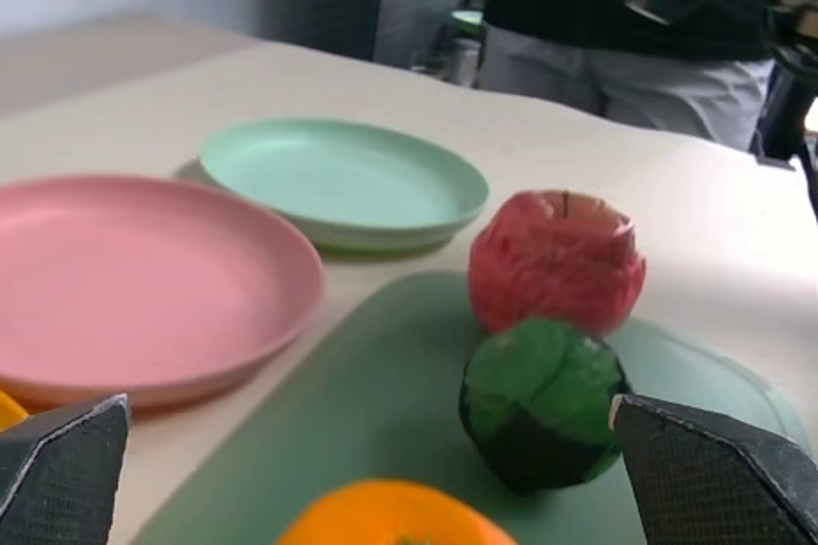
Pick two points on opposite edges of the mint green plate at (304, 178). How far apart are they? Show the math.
Real size: about 18.0 cm
Opposite edges: (201, 163), (482, 206)
Size in pixels = sqrt((482 - 201)^2 + (206 - 163)^2) = 284 px
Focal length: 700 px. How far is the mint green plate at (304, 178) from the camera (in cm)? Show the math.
Depth = focal length * real size / size in pixels = 700 * 18.0 / 284 = 44.4 cm
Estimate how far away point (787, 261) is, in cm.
47.4
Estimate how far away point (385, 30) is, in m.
1.171
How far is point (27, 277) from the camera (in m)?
0.329
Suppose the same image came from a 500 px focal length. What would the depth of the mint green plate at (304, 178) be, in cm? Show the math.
Depth = focal length * real size / size in pixels = 500 * 18.0 / 284 = 31.7 cm
